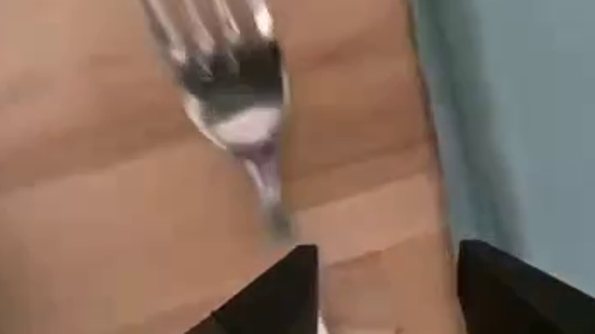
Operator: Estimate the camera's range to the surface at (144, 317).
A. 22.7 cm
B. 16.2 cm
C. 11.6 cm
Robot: B. 16.2 cm
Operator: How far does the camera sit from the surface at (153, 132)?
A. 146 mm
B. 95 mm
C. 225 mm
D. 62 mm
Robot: A. 146 mm
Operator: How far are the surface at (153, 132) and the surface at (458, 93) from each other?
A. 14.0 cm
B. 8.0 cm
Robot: B. 8.0 cm
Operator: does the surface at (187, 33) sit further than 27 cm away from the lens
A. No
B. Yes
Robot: A. No
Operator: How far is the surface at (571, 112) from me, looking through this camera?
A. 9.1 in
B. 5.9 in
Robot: B. 5.9 in
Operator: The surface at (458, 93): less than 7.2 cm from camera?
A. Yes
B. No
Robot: B. No
